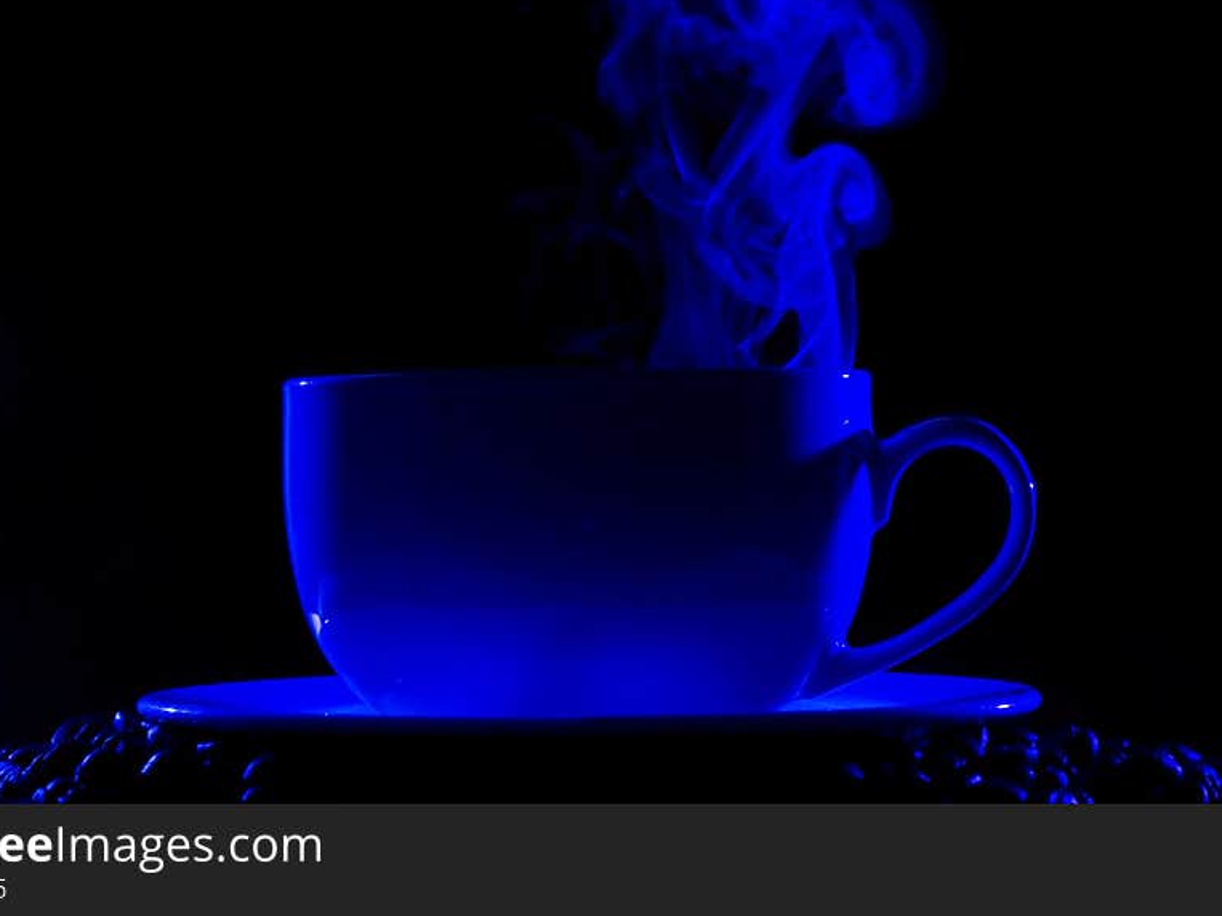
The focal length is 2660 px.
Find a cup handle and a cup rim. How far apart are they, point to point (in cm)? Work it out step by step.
Cup handle: pixel (982, 586), depth: about 44.5 cm
Cup rim: pixel (570, 375), depth: about 42.1 cm
Difference in the image plane: about 7.8 cm
Depth difference = 44.5 - 42.1 = 2.4 cm
Straight-line distance = sqrt(difference in the image plane^2 + depth difference^2) = sqrt(7.8^2 + 2.4^2) = 8.2 cm
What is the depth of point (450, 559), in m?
0.424
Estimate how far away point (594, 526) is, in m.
0.417
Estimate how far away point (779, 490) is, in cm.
42.8
